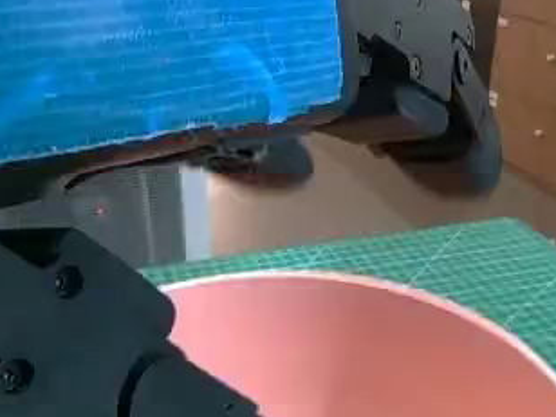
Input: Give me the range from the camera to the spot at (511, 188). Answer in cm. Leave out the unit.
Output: 215.7
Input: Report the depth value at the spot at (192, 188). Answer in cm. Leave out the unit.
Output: 136.0
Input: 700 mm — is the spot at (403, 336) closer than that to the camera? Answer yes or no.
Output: yes
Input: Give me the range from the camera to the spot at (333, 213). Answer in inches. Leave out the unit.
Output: 78.6
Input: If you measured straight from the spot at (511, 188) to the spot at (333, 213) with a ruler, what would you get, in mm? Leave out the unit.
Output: 598
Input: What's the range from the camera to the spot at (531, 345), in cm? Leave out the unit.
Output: 40.6
